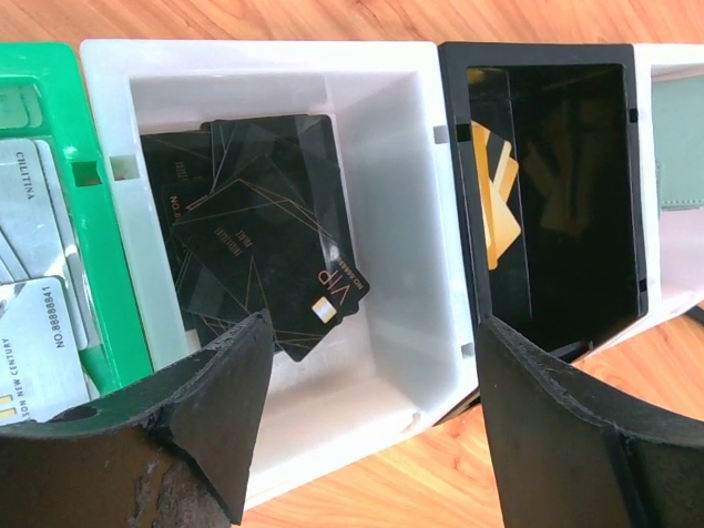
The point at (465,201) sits 18.9 centimeters from the camera.
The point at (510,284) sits 30.5 centimeters from the camera.
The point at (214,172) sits 22.0 centimeters from the camera.
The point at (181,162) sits 21.6 centimeters from the camera.
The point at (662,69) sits 25.5 centimeters from the camera.
